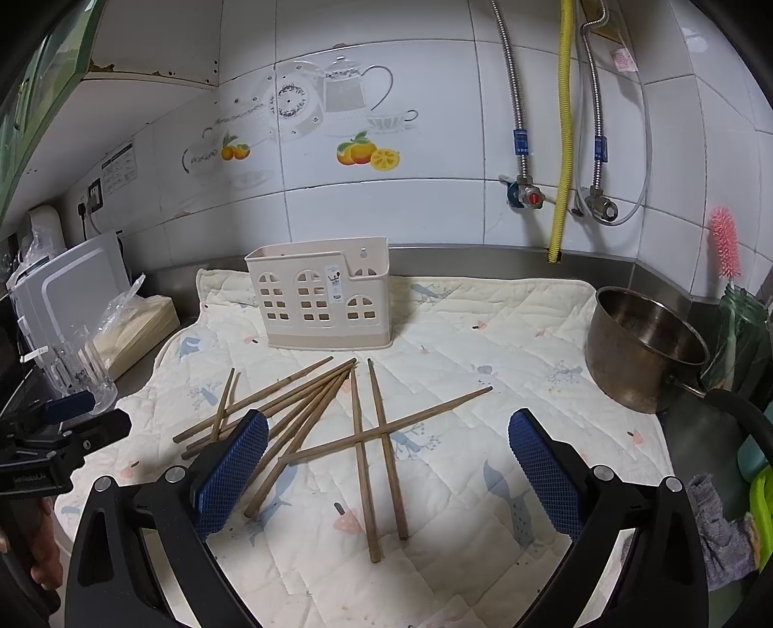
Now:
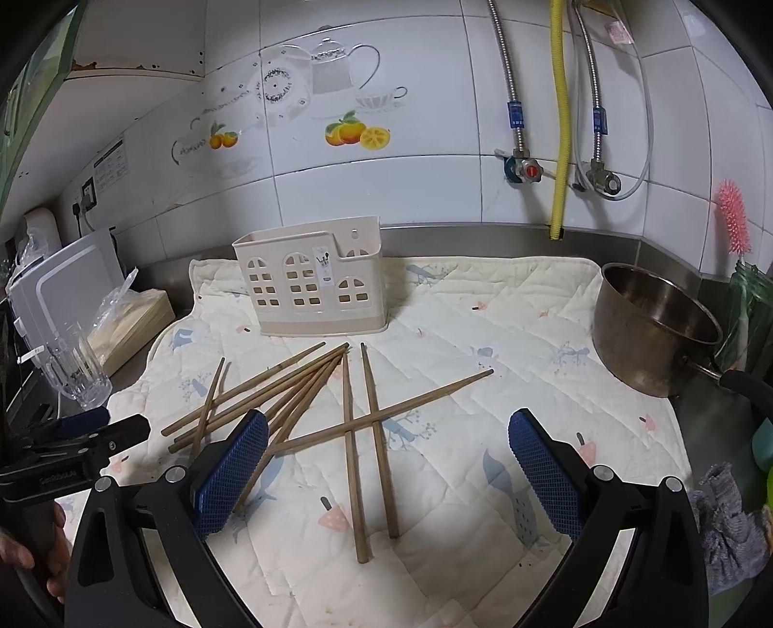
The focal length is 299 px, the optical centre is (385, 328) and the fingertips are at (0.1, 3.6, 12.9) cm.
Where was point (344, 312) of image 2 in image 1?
[352, 328]
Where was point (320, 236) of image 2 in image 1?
[332, 255]
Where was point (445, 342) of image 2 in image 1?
[447, 359]
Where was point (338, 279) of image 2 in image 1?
[347, 297]
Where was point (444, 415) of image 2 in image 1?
[447, 428]
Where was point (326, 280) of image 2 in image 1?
[336, 298]
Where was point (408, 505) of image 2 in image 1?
[415, 510]
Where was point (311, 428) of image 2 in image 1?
[323, 439]
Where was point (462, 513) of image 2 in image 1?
[465, 517]
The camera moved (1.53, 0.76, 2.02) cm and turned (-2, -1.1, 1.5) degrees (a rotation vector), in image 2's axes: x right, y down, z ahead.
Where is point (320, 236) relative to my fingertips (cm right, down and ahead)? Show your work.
Same point in image 1: (332, 255)
Lens distortion: too large to triangulate
Estimated depth ≈ 32.4 cm
Right of the camera ≈ -7.5 cm
Down from the camera ≈ -10.5 cm
From the fingertips = (right, down, depth) − fingertips = (-7.5, -10.5, 32.4) − (0.1, 3.6, 12.9) = (-7.6, -14.1, 19.5) cm
Between the fingers? no
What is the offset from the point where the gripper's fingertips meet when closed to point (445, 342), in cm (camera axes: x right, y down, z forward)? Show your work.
Same point in image 1: (447, 359)
Lens distortion: small
With the camera's turn undone = (447, 359) rotated by (2, 1.1, -1.5) degrees = (453, 347)
Parallax in x = 453 − 445 = 8 px, too small to triangulate
Estimated depth ≈ 36.2 cm
Right of the camera = (x − centre x) × depth ÷ focal length = (445 − 385) × 36.2 ÷ 299 = 7.3 cm
Down from the camera = (y − centre y) × depth ÷ focal length = (342 − 328) × 36.2 ÷ 299 = 1.7 cm
From the fingertips = (right, down, depth) − fingertips = (7.3, 1.7, 36.2) − (0.1, 3.6, 12.9) = (7.2, -1.9, 23.3) cm
Between the fingers? no
